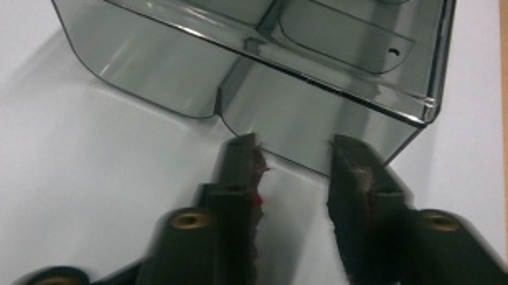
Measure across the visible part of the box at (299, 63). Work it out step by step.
Actual size ≈ 12.7 cm
Edge pixels: (83, 63), (446, 63)
Size in pixels = 446 − 83 = 363 px
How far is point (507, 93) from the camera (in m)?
0.180
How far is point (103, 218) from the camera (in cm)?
11.7
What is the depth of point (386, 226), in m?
0.074
